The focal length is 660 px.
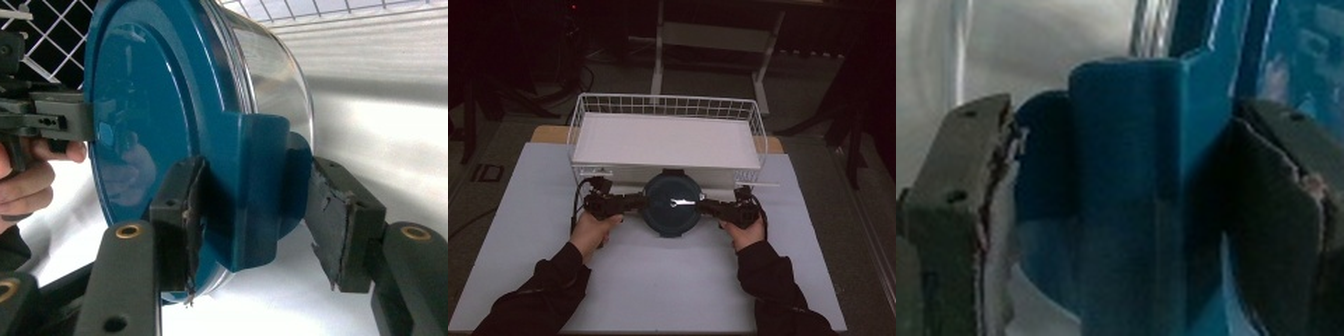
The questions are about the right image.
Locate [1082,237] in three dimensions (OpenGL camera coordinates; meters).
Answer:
(-0.006, -0.011, -0.104)

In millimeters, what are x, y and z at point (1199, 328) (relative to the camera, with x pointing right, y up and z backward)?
(12, -25, -105)

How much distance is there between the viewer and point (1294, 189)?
3.22 inches

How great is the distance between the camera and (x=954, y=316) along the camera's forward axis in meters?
0.075

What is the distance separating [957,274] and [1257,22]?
0.215 ft

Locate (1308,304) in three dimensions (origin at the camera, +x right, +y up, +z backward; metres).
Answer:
(0.021, -0.015, -0.076)

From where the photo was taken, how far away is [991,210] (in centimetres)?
7.8

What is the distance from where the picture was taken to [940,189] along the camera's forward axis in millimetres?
75

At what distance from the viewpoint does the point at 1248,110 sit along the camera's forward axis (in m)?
0.102

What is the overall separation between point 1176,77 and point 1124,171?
1.7cm

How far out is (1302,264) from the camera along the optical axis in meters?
0.078

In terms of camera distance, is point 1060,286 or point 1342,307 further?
point 1060,286

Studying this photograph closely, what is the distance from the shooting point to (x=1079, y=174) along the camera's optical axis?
101mm

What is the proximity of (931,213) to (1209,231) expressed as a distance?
0.047 metres

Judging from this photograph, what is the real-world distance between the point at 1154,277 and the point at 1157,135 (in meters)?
0.022

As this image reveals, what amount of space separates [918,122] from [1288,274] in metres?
0.114

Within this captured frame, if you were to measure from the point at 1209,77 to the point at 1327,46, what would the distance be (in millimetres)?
95

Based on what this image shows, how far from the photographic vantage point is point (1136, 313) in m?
0.103

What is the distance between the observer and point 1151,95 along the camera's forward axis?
91 millimetres
